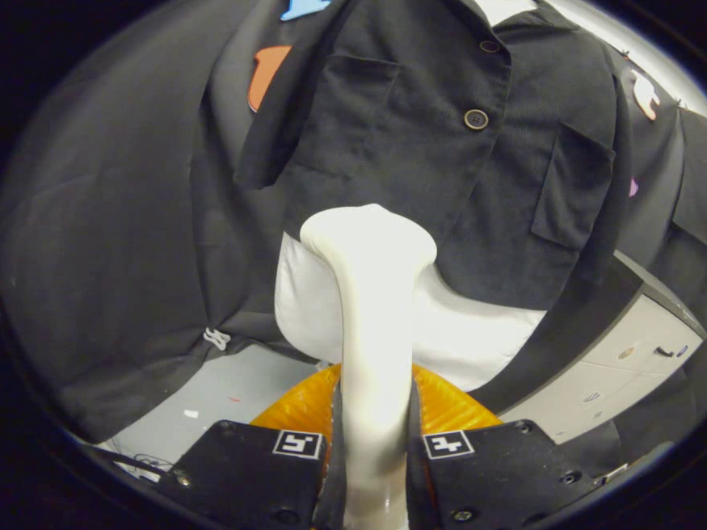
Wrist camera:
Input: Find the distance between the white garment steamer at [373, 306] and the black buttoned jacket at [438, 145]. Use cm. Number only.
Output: 18.0
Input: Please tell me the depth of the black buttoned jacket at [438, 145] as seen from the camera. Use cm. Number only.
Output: 20.4
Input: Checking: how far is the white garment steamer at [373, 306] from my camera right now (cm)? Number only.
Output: 12.5
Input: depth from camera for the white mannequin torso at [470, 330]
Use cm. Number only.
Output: 26.8
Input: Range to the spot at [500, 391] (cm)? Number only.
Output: 39.7
